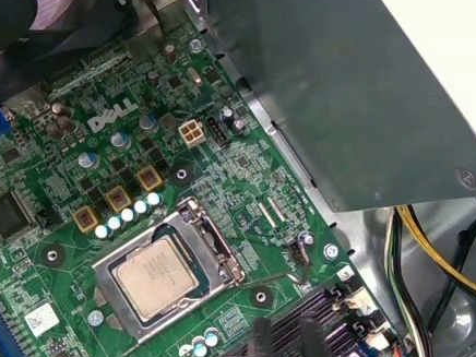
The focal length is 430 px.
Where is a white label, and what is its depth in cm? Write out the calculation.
Position in the image: (42, 319)
Edge pixels: (30, 327), (53, 313)
Span in the image = √((53 - 30)² + (327 - 313)²) = 27 px
True span ≈ 1.3 cm
Distance from the camera = focal length · true span / span in the image = 430 · 1.3 / 27 = 20.7 cm
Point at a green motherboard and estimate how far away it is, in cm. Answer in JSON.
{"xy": [35, 210], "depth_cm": 21.6}
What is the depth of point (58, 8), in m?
0.17
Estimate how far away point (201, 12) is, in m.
0.24
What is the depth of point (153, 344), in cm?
21.1
